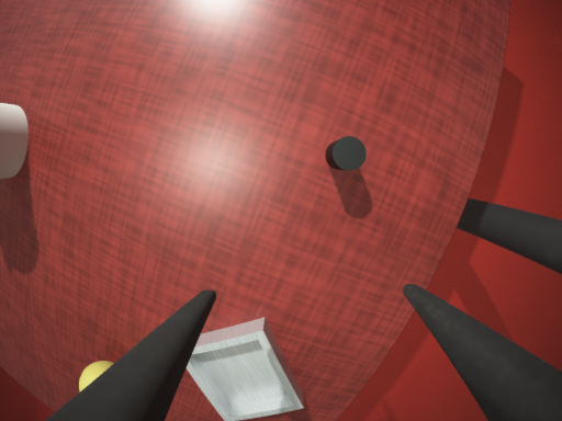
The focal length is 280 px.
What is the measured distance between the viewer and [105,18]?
16.4 cm

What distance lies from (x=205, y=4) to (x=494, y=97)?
238 mm

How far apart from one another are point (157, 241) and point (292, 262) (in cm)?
10.1

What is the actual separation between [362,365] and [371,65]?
23.7 centimetres

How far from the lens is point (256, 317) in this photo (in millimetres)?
201

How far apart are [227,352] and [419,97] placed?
245 mm

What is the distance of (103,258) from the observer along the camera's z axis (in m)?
0.197

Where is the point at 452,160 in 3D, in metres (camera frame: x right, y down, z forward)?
(0.128, -0.037, 0.179)

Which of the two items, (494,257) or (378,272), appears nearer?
(378,272)

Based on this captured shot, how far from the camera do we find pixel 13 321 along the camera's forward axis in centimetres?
21.7

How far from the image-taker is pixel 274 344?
19.6 cm

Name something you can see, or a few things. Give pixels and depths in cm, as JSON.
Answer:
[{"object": "tray", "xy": [245, 372], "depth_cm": 20.7}, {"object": "cap", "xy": [346, 154], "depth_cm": 15.0}]

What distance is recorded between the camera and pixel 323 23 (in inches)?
6.50

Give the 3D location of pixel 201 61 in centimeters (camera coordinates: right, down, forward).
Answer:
(-5.6, -10.4, 17.2)

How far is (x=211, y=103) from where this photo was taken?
0.579ft

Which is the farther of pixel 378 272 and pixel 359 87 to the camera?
pixel 378 272

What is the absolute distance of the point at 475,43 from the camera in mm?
161

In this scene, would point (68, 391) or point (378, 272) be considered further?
point (68, 391)
